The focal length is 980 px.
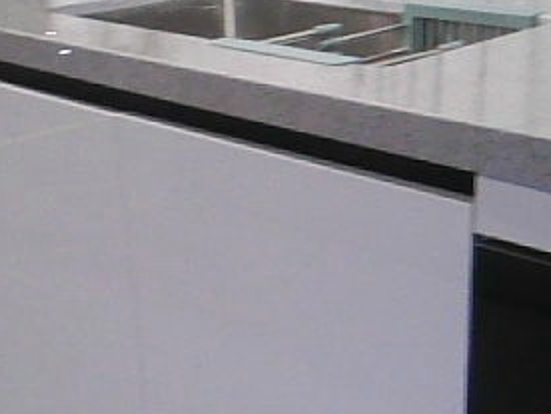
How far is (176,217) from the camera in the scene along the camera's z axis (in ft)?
3.501

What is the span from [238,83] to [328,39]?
0.302 meters

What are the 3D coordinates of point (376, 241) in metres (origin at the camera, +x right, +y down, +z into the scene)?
(0.089, 0.030, 0.869)

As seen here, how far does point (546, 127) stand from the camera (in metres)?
0.746

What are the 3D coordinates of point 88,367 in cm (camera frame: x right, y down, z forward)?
(-24.8, 21.2, 129.8)

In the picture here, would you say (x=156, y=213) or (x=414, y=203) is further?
(x=156, y=213)

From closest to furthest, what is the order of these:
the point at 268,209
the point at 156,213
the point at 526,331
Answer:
the point at 526,331 < the point at 268,209 < the point at 156,213

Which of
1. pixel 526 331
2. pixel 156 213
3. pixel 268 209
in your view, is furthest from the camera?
pixel 156 213

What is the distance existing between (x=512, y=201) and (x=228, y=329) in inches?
15.74

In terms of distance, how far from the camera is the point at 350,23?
1.420m

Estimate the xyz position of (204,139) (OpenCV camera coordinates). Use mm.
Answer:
(-72, -68, 998)

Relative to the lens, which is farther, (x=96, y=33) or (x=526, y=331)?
(x=96, y=33)

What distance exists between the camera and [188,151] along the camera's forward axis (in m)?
1.021

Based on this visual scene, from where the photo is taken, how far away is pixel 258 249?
986 mm

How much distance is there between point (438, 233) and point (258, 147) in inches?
8.51

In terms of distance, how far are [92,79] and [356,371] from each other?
444mm

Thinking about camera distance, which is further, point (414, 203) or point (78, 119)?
point (78, 119)

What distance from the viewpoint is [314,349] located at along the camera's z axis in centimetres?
96.7

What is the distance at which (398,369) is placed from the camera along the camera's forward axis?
89.4 cm

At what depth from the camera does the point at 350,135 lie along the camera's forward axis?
0.856 m

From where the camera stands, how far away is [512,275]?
0.777 m

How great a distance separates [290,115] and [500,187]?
22.2 cm

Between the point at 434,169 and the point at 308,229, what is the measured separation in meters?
0.157
